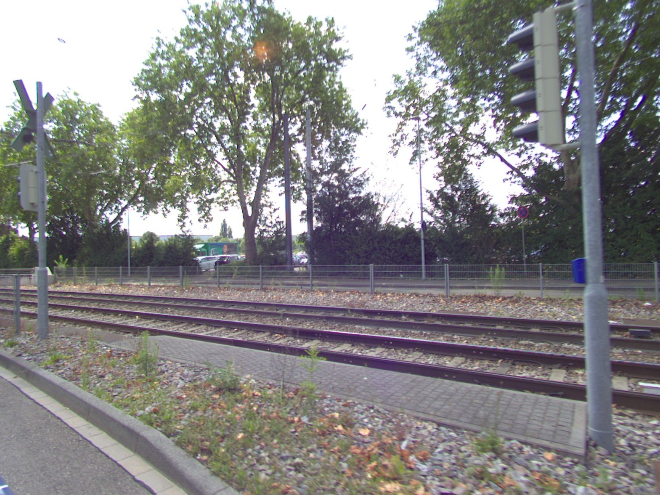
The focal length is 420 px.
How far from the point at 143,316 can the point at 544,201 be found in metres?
18.7

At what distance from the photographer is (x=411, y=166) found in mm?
24510

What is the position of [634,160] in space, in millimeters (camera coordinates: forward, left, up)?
(18464, -12576, 3507)

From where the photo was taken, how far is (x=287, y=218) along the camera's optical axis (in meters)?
29.5

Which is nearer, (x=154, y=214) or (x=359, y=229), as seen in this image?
(x=359, y=229)

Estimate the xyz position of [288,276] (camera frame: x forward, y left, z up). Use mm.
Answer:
(29331, 2941, -1947)

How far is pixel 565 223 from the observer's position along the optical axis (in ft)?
66.9

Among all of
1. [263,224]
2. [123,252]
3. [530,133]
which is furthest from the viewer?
[123,252]

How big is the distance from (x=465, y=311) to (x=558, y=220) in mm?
11140

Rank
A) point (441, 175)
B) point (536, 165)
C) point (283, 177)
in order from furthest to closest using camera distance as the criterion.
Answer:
1. point (283, 177)
2. point (441, 175)
3. point (536, 165)

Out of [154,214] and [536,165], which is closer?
[536,165]

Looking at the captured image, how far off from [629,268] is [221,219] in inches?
1157

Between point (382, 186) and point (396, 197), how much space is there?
1.40 m

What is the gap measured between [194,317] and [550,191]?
57.8ft

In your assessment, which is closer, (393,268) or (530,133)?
(530,133)

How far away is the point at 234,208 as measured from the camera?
3719 centimetres

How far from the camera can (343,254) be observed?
25930 millimetres

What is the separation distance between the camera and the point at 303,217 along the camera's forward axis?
93.2ft

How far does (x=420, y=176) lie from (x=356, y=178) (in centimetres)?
375

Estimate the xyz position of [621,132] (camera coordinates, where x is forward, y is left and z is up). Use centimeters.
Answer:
(1914, -1252, 483)

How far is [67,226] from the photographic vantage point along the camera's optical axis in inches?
1829

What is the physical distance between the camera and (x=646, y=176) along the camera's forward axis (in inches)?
710

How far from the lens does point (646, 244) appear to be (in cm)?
1878
